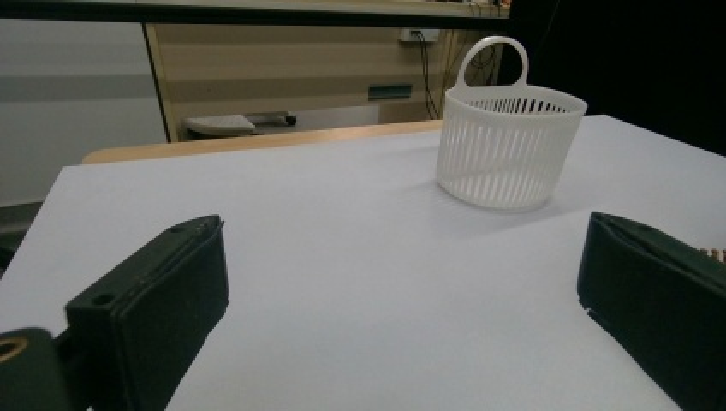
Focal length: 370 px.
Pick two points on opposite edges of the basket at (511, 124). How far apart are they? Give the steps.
Physical span ≈ 12.1 cm
Edges: (445, 103), (568, 151)
Apparent span = √((568 − 445)² + (151 − 103)²) = 132 px
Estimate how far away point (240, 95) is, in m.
1.417
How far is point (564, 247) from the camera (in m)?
0.309
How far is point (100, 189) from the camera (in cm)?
33.9
